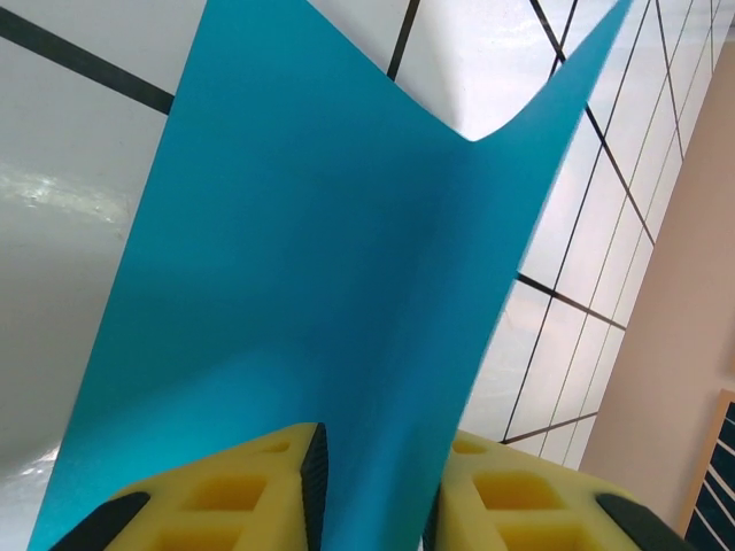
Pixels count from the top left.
distance camera to the spot at column 71, row 46 = 2.9 in
distance camera to the spot at column 315, row 36 = 4.2 in
distance camera to the spot at column 596, row 158 = 11.0 in
distance camera to the spot at column 22, row 113 = 2.8 in
distance camera to the spot at column 244, row 93 = 3.8 in
distance camera to the spot at column 75, row 201 = 3.1 in
depth reading for the spot at column 544, row 401 = 13.2 in
